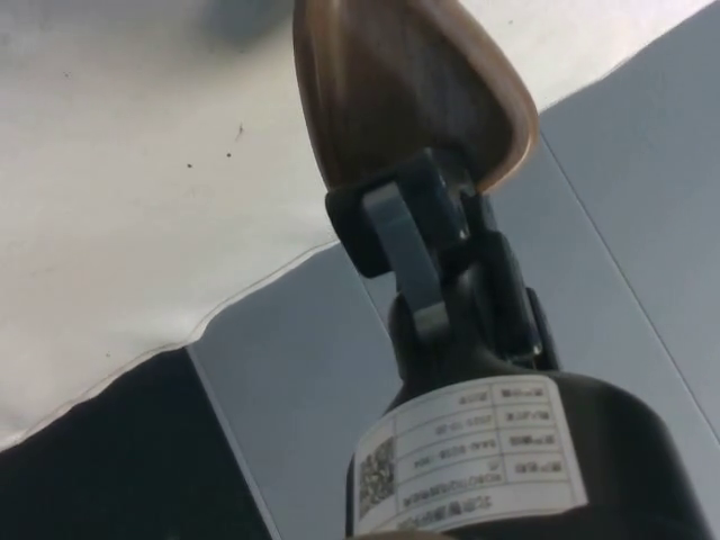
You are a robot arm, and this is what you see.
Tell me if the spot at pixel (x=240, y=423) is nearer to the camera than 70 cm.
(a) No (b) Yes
(a)
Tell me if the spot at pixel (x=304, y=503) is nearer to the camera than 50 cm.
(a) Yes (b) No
(b)
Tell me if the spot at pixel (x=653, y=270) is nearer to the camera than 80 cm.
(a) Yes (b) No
(b)
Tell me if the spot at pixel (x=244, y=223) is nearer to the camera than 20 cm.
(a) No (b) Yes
(a)
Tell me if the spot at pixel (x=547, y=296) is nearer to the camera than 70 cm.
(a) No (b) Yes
(a)
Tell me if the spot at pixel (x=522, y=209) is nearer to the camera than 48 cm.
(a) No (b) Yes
(a)
